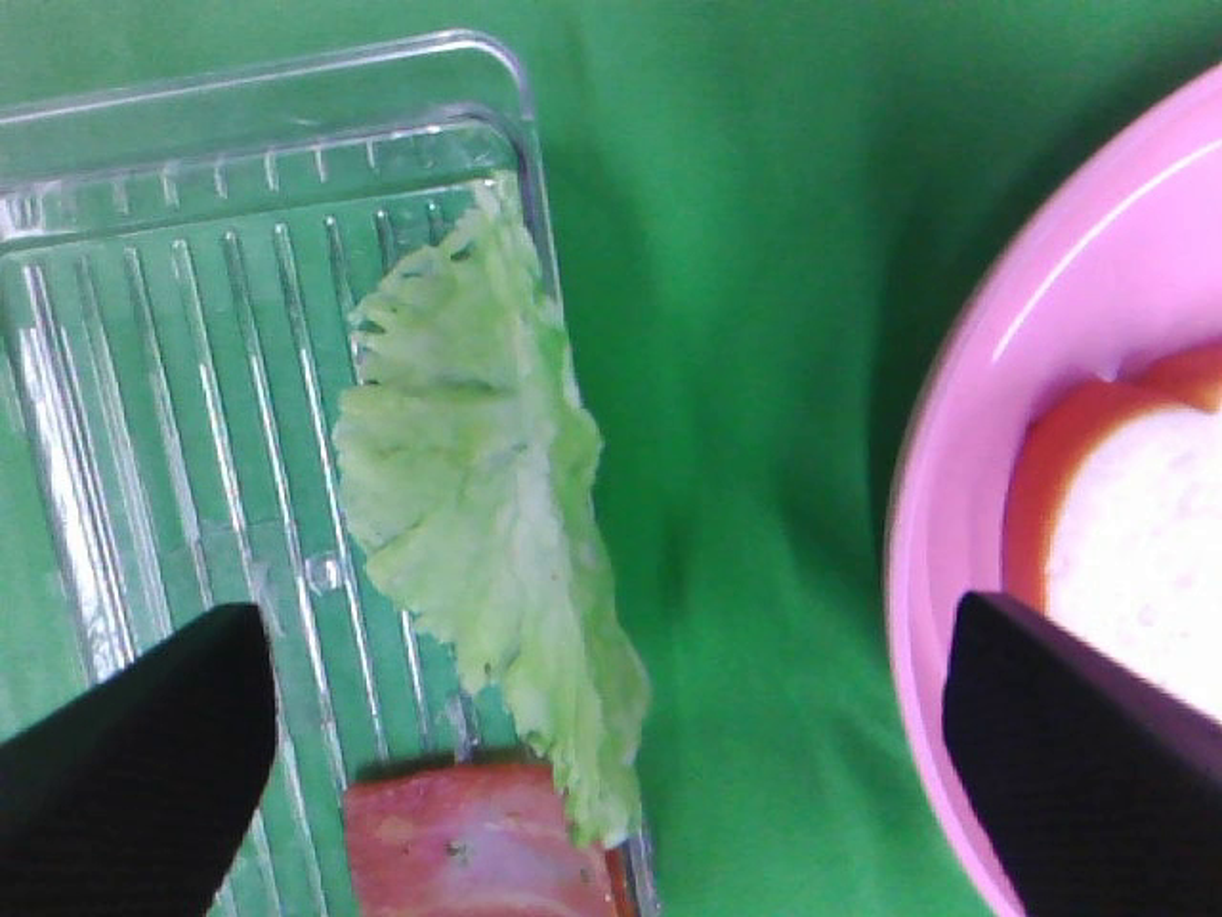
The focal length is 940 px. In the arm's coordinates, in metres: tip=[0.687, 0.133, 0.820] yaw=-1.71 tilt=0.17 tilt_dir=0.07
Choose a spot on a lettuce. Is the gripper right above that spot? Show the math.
Lettuce: pixel (468, 444)
Where the gripper would land: (613, 482)
Gap right in the image ≈ -0.030 m
Gap up in the image ≈ 0.011 m
Image right, in the arm's axes = (cos(yaw), sin(yaw)) = (cos(-1.71), sin(-1.71)) = (-0.139, -0.990)
Image up, in the arm's axes = (-sin(yaw), cos(yaw)) = (0.990, -0.139)
Move = gap right * image right + gap up * image up = -0.030 * (-0.139, -0.990) + 0.011 * (0.990, -0.139) = (0.015, 0.028) m
New position = tip + move = (0.687, 0.133) + (0.015, 0.028) = (0.702, 0.161) m
Distance to move = sqrt(0.015^2 + 0.028^2) = 0.032 m
Lined up (within 0.02 m)? 0.032 >= 0.02, so no
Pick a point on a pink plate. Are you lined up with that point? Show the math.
Pink plate: pixel (1110, 281)
Where the gripper would land: (613, 482)
Gap right in the image ≈ 0.095 m
Gap up in the image ≈ 0.047 m
Image right, in the arm's axes = (cos(yaw), sin(yaw)) = (cos(-1.71), sin(-1.71)) = (-0.139, -0.990)
Image up, in the arm's axes = (-sin(yaw), cos(yaw)) = (0.990, -0.139)
Move = gap right * image right + gap up * image up = 0.095 * (-0.139, -0.990) + 0.047 * (0.990, -0.139) = (0.033, -0.101) m
New position = tip + move = (0.687, 0.133) + (0.033, -0.101) = (0.720, 0.032) m
Distance to move = sqrt(0.033^2 + (-0.101)^2) = 0.106 m
Lined up (within 0.02 m)? 0.106 >= 0.02, so no
